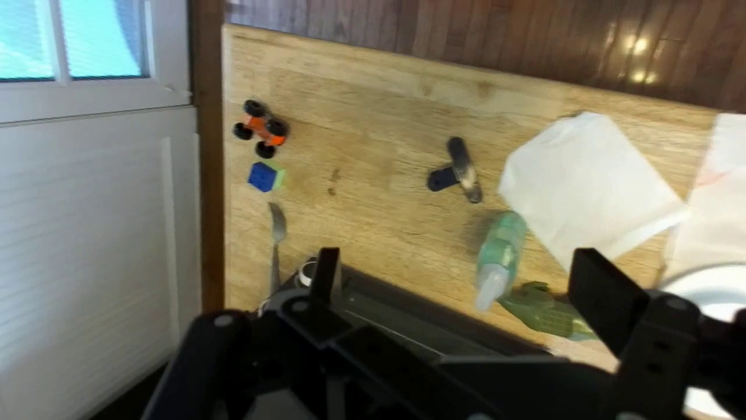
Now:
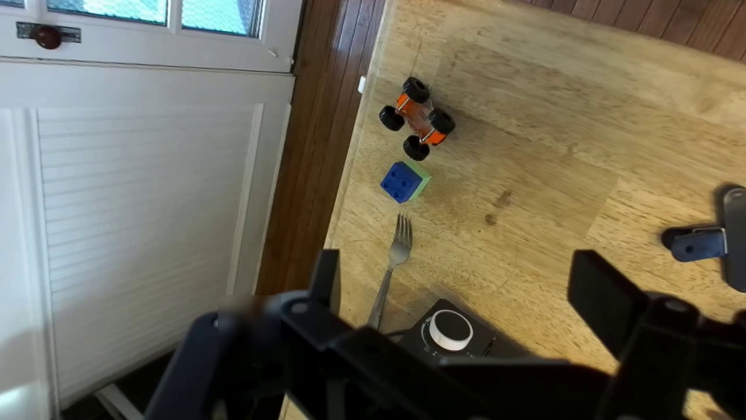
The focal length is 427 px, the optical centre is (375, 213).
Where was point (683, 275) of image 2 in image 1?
[449, 201]
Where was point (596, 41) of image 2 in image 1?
[359, 58]
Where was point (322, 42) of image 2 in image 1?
[215, 71]
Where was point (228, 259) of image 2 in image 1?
[167, 291]
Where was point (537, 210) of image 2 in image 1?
[357, 178]
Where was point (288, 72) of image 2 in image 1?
[188, 104]
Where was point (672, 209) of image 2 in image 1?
[430, 160]
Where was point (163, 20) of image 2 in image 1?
[52, 75]
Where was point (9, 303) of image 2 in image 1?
out of view
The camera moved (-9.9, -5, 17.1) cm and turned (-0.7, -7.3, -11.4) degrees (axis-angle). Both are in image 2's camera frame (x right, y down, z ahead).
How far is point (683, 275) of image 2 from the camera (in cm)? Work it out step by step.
Match in image 1: (449, 201)
Lens distortion: small
With the camera's turn undone = (449, 201) rotated by (0.7, 7.3, 11.4) degrees = (508, 216)
Parallax in x = 508 - 683 = -175 px
Pixels from centre = 508 - 375 = 133 px
Depth = (focal length * move right - pixels from centre * move ahead) / parallax = (427 * (-9.9) - 133 * 17.1) / (-175) = (-4227.3 - 2274.3) / (-175) = -6501.6 / (-175) = 37.2 cm
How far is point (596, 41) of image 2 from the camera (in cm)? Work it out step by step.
Match in image 1: (359, 58)
Lens distortion: small
With the camera's turn undone = (359, 58) rotated by (0.7, 7.3, 11.4) degrees = (445, 56)
Parallax in x = 445 - 596 = -151 px
Pixels from centre = 445 - 375 = 70 px
Depth = (focal length * move right - pixels from centre * move ahead) / parallax = (427 * (-9.9) - 70 * 17.1) / (-151) = (-4227.3 - 1197) / (-151) = -5424.3 / (-151) = 35.9 cm
